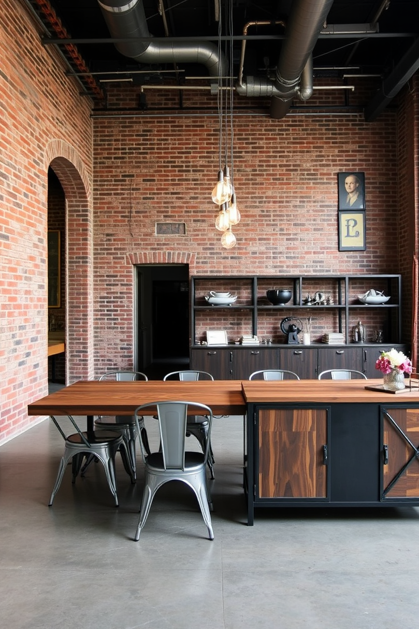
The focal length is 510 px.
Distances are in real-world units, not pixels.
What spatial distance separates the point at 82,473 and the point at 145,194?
15.6 feet

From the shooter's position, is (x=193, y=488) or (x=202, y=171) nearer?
(x=193, y=488)

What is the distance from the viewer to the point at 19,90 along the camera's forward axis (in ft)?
17.5

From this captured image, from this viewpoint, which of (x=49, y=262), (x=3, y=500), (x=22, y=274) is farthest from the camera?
(x=49, y=262)

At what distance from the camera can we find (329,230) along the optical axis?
784 cm

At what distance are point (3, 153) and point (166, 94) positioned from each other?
12.0ft

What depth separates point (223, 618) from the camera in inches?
95.0

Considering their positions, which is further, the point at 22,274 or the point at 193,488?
the point at 22,274

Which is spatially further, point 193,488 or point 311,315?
point 311,315

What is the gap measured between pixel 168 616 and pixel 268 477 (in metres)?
1.19

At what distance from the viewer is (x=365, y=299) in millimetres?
7492

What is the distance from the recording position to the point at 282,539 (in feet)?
10.6

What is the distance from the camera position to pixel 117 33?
5.16 meters

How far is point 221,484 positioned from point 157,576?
143 centimetres

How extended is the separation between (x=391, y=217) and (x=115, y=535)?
20.8 ft

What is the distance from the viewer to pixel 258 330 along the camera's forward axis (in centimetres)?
784

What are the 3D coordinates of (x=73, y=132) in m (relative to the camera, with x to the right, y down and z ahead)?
(-1.89, -2.53, 7.12)

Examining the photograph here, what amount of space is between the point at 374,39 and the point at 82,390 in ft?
19.2

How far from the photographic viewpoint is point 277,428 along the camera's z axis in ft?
11.2

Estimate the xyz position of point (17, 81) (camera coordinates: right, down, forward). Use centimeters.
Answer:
(-197, -240, 527)

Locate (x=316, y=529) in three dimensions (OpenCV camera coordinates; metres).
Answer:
(0.69, 1.40, 3.37)

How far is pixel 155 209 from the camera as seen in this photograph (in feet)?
26.0

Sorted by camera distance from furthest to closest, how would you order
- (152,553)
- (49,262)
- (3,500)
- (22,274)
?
(49,262) > (22,274) > (3,500) > (152,553)
